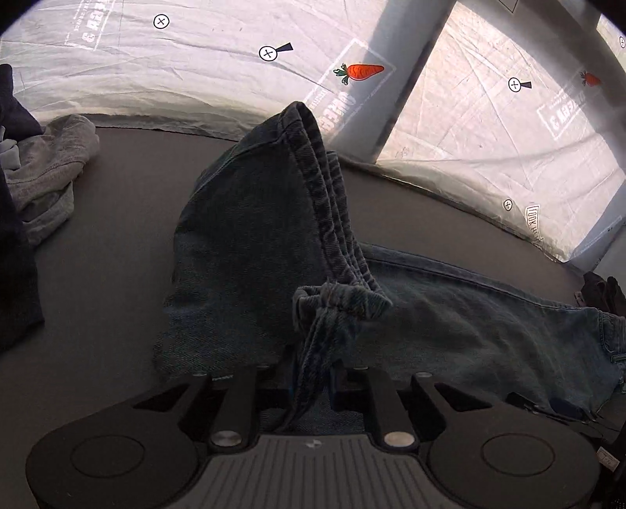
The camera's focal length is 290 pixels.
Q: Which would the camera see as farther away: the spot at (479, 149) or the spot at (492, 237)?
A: the spot at (492, 237)
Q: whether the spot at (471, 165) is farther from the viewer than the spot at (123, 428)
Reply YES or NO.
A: YES
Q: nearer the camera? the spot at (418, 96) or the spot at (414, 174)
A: the spot at (418, 96)
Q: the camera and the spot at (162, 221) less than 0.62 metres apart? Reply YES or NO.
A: YES
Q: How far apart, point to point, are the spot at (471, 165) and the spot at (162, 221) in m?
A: 0.515 metres
